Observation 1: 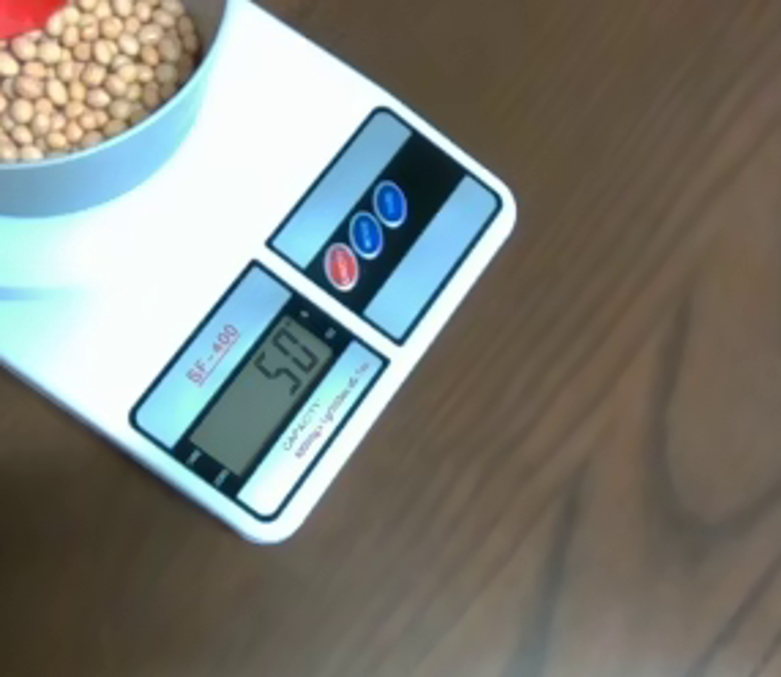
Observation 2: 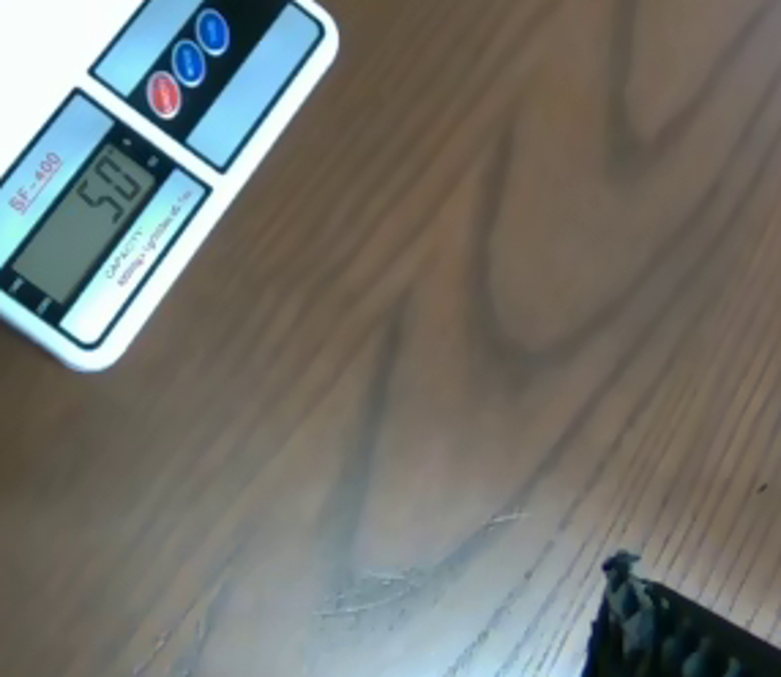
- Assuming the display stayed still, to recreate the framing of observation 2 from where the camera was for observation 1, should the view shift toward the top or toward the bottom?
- Toward the bottom
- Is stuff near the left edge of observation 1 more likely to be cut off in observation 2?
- Yes
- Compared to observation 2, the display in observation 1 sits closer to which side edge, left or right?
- Right
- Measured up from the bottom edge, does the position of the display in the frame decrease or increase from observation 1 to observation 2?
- Increase
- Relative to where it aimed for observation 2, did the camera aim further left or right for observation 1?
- Left
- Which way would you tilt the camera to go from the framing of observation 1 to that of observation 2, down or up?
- Down
